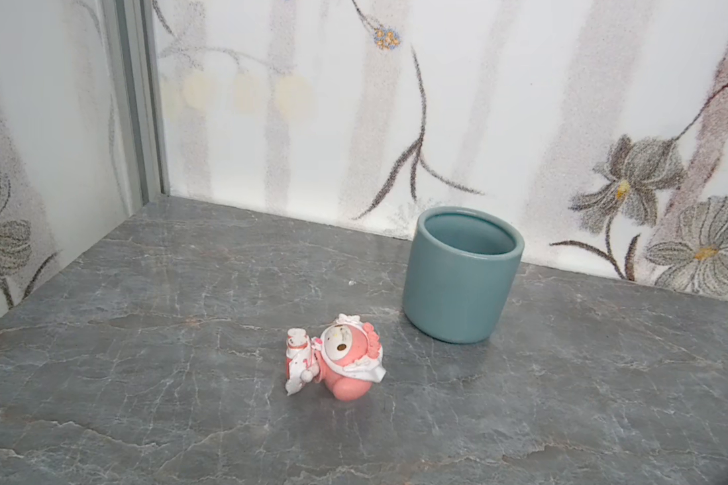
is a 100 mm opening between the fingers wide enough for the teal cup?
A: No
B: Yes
B
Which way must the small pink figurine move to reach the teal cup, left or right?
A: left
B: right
B
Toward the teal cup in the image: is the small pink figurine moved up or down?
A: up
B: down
A
